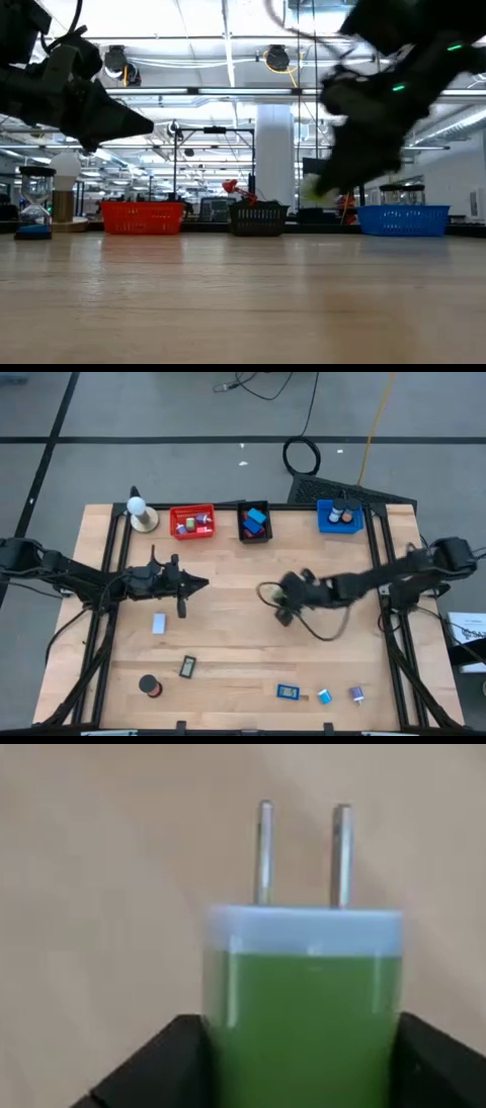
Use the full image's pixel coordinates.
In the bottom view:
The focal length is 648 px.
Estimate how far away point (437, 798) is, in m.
0.19
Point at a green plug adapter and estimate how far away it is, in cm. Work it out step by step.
Location: (301, 1033)
Edges: (204, 971), (401, 971)
Span in pixels = 401 - 204 = 197 px
Real span ≈ 2.9 cm
Distance from the camera = focal length * real span / span in pixels = 648 * 2.9 / 197 = 9.5 cm
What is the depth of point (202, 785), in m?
0.20
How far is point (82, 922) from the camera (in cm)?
18.9
